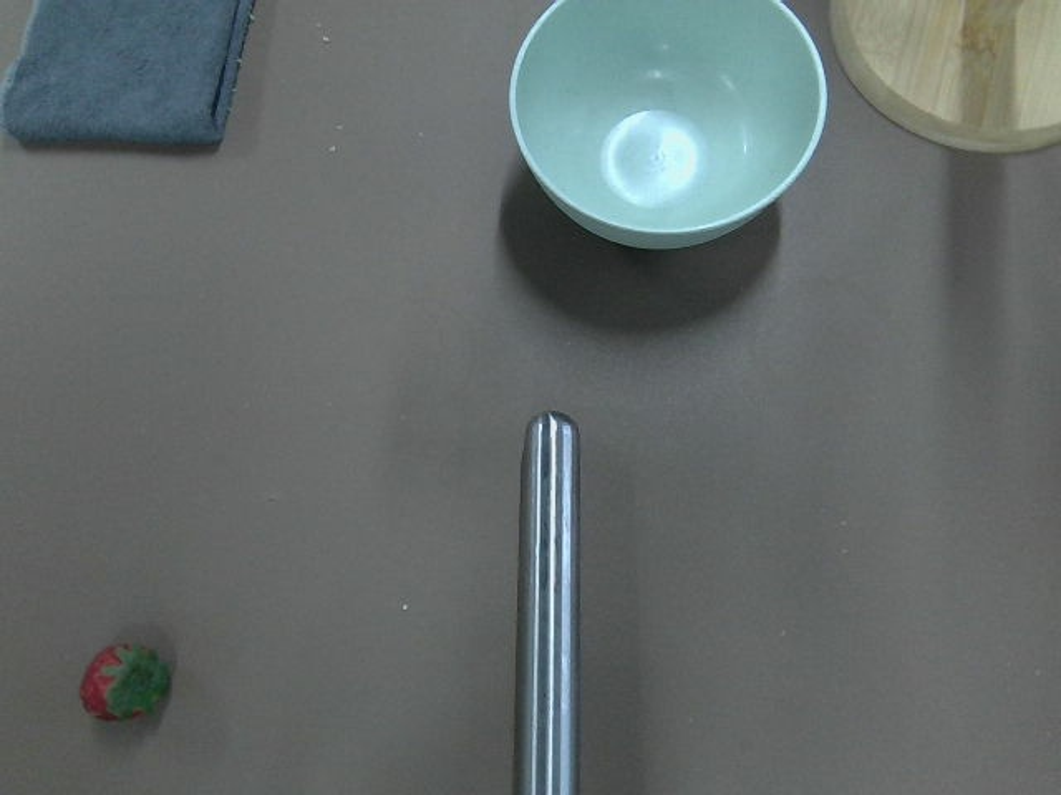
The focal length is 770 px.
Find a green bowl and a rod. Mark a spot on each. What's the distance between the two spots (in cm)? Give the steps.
Green bowl: at (665, 116), depth ≈ 37.8 cm
Rod: at (547, 595), depth ≈ 31.6 cm
Difference across the image ≈ 22.8 cm
Depth difference = 37.8 - 31.6 = 6.2 cm
Straight-line distance = √(difference across the image² + depth difference²) = √(22.8² + 6.2²) = 23.6 cm
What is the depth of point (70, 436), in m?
0.369
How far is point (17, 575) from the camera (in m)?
0.354
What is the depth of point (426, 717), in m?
0.325
